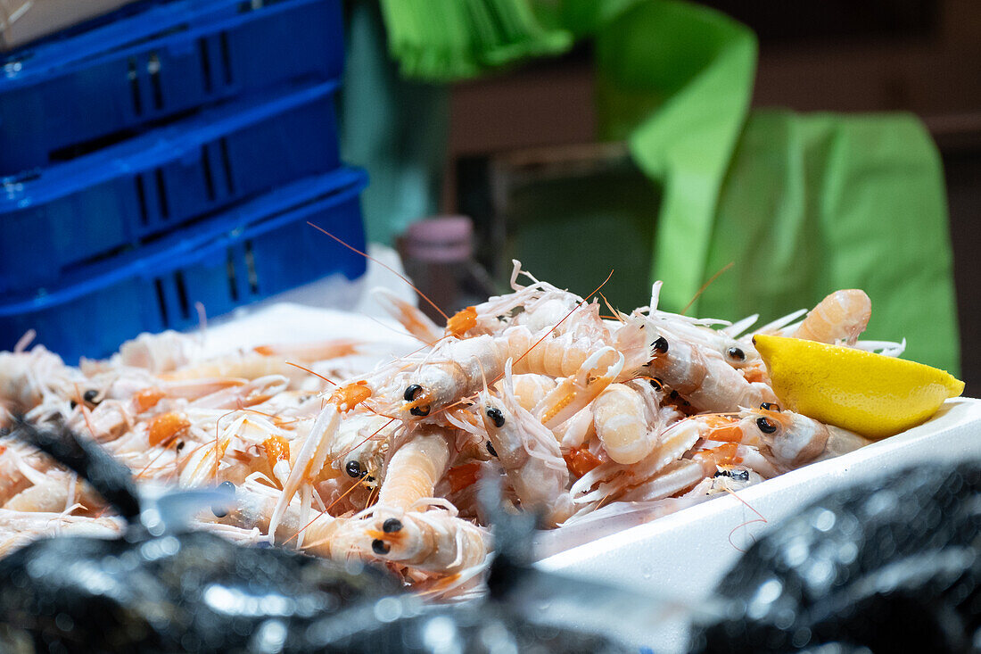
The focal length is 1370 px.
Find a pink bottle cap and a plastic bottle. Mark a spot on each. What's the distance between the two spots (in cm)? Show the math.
Pink bottle cap: at (440, 238), depth ≈ 101.8 cm
Plastic bottle: at (444, 264), depth ≈ 102.8 cm
Offset across the image ≈ 1.9 cm
Depth offset = 102.8 - 101.8 = 1.0 cm
Distance = sqrt(offset across the image^2 + depth offset^2) = sqrt(1.9^2 + 1.0^2) = 2.1 cm
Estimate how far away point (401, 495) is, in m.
0.52
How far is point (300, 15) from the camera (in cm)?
87.0
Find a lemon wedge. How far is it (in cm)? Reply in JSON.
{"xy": [854, 386], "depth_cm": 55.2}
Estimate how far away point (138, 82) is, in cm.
81.1
